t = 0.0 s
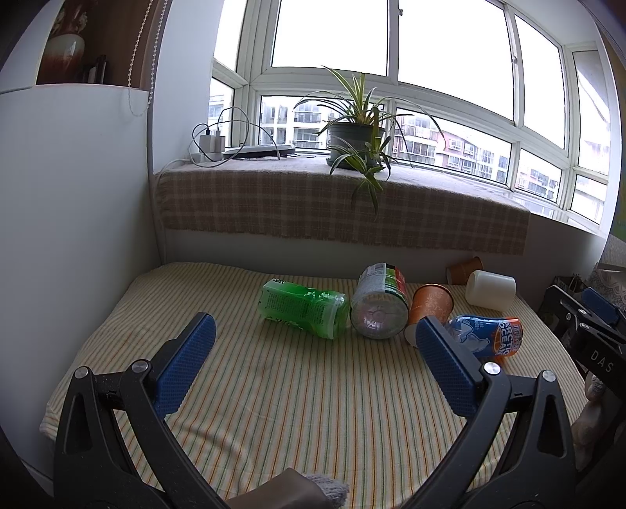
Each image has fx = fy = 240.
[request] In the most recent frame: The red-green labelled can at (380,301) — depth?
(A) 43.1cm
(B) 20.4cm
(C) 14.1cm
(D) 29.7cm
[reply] (D) 29.7cm
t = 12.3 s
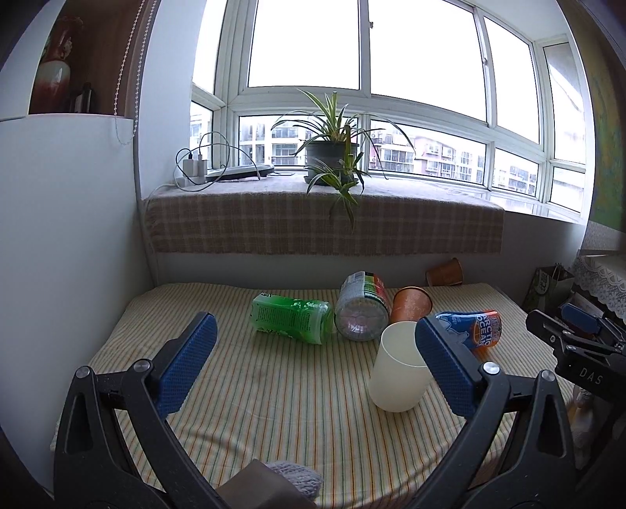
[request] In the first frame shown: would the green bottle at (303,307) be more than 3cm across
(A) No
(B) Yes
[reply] (B) Yes
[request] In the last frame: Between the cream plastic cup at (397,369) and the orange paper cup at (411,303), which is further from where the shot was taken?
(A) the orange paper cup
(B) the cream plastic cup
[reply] (A) the orange paper cup
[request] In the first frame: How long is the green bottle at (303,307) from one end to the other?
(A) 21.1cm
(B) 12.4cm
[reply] (B) 12.4cm
